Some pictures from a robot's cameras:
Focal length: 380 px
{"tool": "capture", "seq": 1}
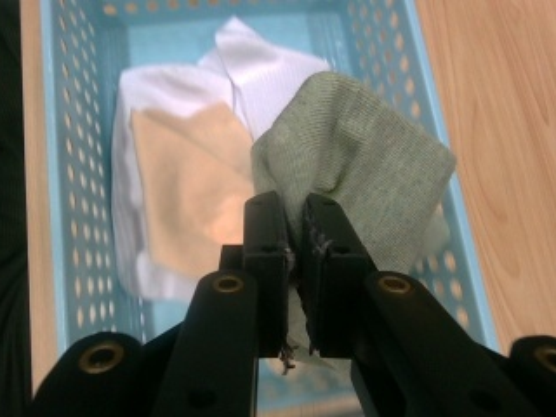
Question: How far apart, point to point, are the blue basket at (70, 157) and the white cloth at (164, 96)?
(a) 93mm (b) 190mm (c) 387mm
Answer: (a)

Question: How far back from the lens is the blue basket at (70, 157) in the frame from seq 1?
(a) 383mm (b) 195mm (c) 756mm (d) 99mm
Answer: (b)

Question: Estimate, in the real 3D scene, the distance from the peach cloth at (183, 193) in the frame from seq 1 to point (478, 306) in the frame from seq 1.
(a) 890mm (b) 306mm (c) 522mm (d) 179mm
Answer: (d)

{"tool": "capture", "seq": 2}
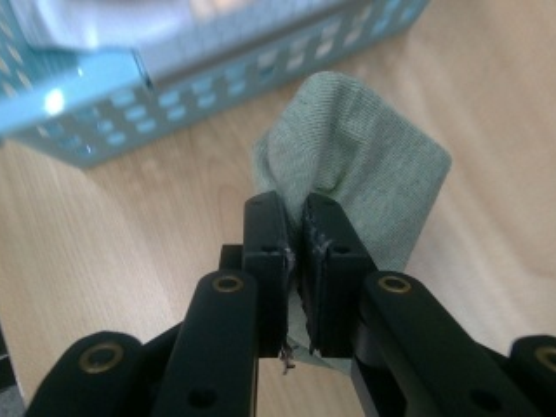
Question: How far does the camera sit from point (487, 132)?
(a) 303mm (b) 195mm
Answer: (b)

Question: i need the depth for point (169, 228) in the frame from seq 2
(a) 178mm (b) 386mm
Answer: (a)

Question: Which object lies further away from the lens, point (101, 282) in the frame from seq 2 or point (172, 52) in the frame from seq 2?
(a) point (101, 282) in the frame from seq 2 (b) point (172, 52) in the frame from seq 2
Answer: (a)

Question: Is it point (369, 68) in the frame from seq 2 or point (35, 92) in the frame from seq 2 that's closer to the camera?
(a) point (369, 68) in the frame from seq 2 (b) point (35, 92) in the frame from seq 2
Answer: (b)

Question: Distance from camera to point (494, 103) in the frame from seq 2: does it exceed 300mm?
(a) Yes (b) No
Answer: (b)

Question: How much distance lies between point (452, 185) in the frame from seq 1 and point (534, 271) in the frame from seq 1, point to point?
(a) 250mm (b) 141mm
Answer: (b)

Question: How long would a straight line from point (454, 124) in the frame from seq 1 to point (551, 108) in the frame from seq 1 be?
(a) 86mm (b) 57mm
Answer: (a)

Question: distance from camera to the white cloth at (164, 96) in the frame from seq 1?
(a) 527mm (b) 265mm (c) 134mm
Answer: (b)

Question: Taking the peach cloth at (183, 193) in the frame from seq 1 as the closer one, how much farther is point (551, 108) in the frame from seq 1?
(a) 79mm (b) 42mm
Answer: (a)

